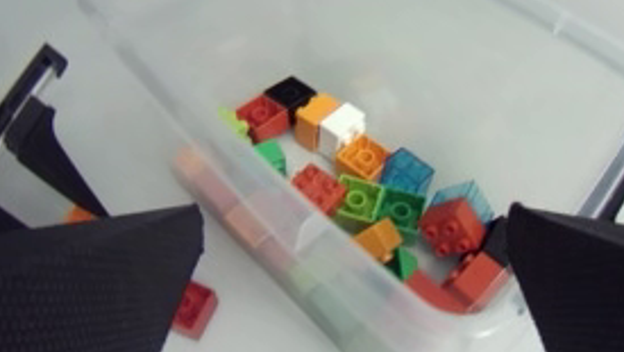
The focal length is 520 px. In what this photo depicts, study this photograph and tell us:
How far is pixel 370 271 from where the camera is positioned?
0.15 meters

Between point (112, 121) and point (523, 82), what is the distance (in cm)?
33.3

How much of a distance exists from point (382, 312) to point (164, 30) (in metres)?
0.25

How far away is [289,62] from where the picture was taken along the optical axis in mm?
421

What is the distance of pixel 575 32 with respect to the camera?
0.773 feet

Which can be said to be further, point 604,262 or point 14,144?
point 14,144

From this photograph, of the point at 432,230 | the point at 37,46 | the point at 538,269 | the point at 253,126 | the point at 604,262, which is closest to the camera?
the point at 604,262

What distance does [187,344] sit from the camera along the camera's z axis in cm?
31.4

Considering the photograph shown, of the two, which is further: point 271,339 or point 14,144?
point 271,339

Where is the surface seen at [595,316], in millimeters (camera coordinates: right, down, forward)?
(44, 24, 71)

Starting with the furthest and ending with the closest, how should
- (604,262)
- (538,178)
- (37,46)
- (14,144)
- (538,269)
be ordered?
(37,46), (538,178), (14,144), (538,269), (604,262)

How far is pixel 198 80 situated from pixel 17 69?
0.816ft

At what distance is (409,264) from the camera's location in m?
0.33

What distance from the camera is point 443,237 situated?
333 millimetres

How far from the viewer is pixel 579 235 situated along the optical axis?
0.251ft

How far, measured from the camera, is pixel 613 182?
0.19m

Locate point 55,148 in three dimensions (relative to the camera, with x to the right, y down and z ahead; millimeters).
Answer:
(-149, -10, 274)

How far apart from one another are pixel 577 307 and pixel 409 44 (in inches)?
10.80

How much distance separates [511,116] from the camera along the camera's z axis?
29.3 centimetres

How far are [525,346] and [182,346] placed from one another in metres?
0.22

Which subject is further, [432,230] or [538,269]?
[432,230]

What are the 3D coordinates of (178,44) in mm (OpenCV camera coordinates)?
(-93, -88, 339)

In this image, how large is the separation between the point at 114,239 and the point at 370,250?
0.866ft
